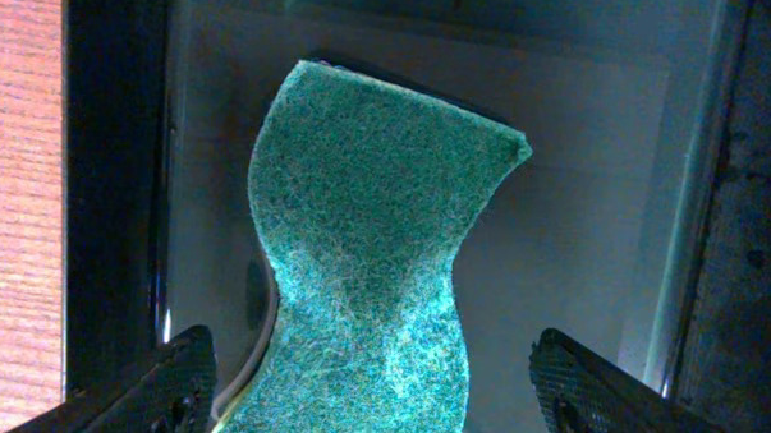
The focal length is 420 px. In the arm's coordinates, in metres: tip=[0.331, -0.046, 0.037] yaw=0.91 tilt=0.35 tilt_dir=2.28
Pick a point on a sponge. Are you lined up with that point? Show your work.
Sponge: pixel (373, 229)
Spot straight below the gripper: (366, 319)
Offset right in the picture ≈ 0.002 m
Offset up in the picture ≈ 0.025 m
Picture right, in the arm's axes = (cos(yaw), sin(yaw)) = (cos(0.91), sin(0.91)) = (0.614, 0.790)
Picture up, in the arm's axes = (-sin(yaw), cos(yaw)) = (-0.790, 0.614)
Move = offset right · picture right + offset up · picture up = 0.002 · (0.614, 0.790) + 0.025 · (-0.790, 0.614) = (-0.019, 0.017) m
Target = tip + move = (0.331, -0.046) + (-0.019, 0.017) = (0.312, -0.029) m
Length of the move = √((-0.019)² + 0.017²) = 0.025 m
Lined up (within 0.02 m)? 0.025 ≥ 0.02, so no
